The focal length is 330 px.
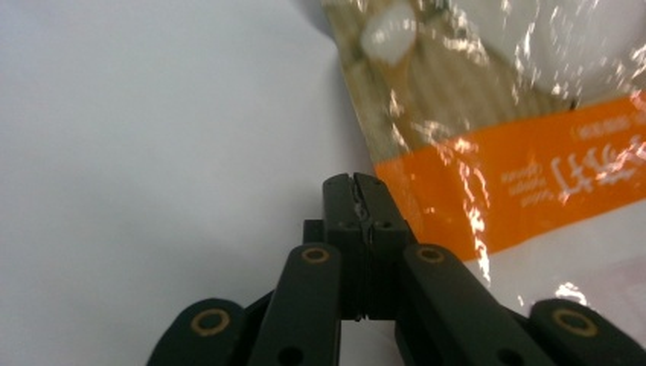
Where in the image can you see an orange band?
(520, 179)

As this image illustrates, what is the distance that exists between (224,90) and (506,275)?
0.402 feet

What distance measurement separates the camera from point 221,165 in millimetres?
125

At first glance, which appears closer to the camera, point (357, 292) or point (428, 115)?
point (357, 292)

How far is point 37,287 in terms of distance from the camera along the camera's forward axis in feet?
0.36

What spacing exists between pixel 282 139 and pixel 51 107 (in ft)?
0.29

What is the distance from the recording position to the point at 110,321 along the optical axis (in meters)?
0.11

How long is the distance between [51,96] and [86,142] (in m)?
0.02

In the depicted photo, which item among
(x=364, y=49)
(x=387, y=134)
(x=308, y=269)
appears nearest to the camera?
(x=308, y=269)

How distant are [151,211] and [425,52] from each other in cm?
12.0

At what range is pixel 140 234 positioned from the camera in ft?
0.39

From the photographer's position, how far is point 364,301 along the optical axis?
0.256 feet

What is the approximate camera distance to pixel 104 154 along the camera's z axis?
0.12m

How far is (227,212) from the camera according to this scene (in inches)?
4.79

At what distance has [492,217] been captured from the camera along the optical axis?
113mm

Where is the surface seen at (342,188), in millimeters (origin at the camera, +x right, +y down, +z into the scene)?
(6, 2, 96)

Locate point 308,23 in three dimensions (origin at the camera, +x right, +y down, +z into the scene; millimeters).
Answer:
(-6, -69, 143)

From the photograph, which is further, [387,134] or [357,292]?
[387,134]
